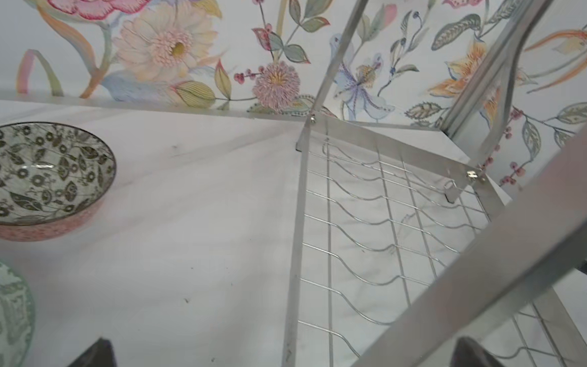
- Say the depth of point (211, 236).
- Estimated at 35.9 cm.
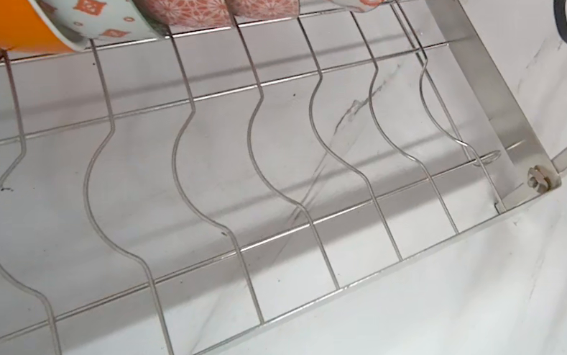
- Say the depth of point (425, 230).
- Estimated at 31.2 cm.
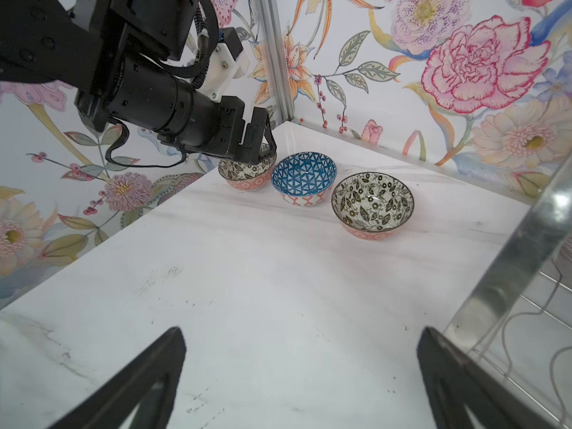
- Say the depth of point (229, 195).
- Estimated at 50.6 cm.
